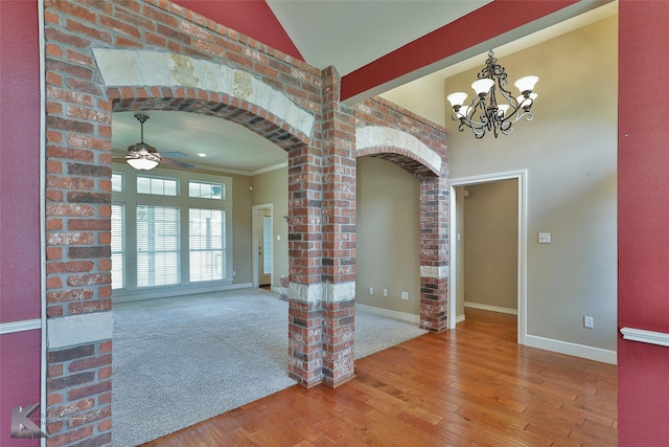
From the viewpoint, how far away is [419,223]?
4.61 m

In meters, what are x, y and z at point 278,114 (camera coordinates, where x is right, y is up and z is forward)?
(-0.45, 0.88, 2.51)

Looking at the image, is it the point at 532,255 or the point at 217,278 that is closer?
the point at 532,255

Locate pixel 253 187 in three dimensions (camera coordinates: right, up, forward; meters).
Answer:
(-2.07, 0.91, 7.95)

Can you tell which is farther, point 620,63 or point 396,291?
point 396,291

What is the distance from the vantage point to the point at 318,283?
2799mm

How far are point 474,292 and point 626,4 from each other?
5.11m

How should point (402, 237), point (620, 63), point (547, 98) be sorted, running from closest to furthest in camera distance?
point (620, 63) < point (547, 98) < point (402, 237)

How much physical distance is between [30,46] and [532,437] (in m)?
3.69

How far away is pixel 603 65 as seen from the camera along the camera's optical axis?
3.30 meters

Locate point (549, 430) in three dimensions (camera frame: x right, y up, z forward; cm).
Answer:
(148, -143, 215)

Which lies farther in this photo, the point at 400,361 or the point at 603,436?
the point at 400,361

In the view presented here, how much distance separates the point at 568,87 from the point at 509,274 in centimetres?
305

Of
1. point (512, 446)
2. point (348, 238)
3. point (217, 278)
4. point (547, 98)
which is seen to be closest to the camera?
point (512, 446)

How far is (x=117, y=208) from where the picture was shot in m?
6.06

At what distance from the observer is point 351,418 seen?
229 cm

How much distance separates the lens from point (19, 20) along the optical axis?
153 cm

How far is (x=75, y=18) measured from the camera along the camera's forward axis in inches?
64.4

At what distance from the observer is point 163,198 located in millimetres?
6582

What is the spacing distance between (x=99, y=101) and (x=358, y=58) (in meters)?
1.91

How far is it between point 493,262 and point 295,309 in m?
4.20

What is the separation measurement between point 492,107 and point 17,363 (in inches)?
149

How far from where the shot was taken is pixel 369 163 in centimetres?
536
